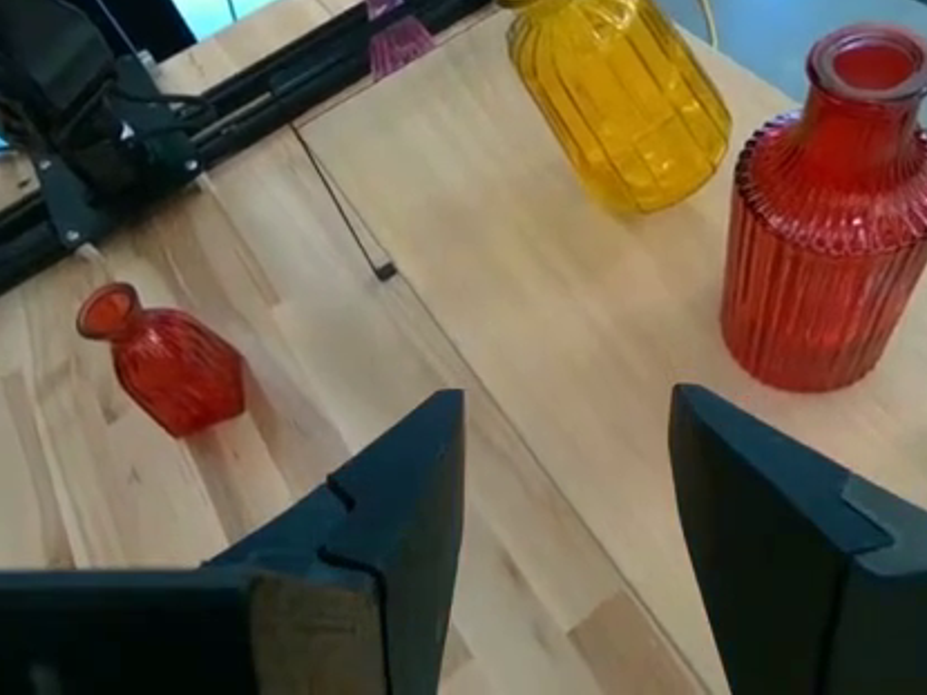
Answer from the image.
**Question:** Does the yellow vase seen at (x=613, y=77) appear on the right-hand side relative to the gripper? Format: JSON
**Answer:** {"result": true}

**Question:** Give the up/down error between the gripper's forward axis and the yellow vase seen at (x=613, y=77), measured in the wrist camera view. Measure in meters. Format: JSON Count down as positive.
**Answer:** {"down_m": -0.036}

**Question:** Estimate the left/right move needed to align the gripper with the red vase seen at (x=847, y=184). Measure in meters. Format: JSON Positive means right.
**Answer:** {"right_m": 0.081}

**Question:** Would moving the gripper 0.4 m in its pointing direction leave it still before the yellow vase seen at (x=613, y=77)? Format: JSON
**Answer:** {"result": false}

